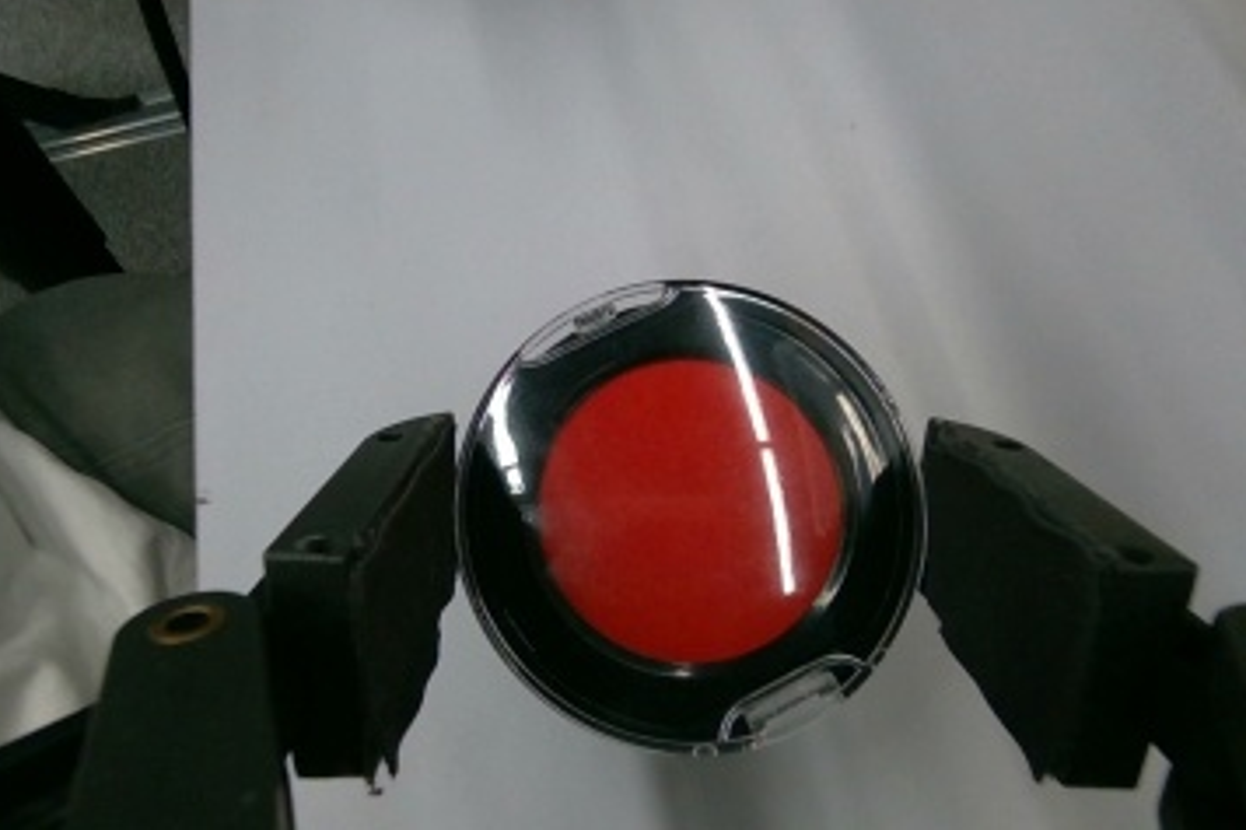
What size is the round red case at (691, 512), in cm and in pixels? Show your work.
True size ≈ 5.4 cm
Endpoints: (691, 285), (691, 751)
Size in pixels = 751 − 285 = 466 px
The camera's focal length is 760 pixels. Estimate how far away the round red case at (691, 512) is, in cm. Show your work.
Distance = focal length × true size ÷ size in pixels = 760 × 5.4 ÷ 466 = 8.8 cm
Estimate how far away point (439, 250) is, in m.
0.19
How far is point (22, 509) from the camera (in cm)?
23.9
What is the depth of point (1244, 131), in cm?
18.7
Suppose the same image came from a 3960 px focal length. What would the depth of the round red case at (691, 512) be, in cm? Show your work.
Distance = focal length × true size ÷ size in pixels = 3960 × 5.4 ÷ 466 = 45.9 cm
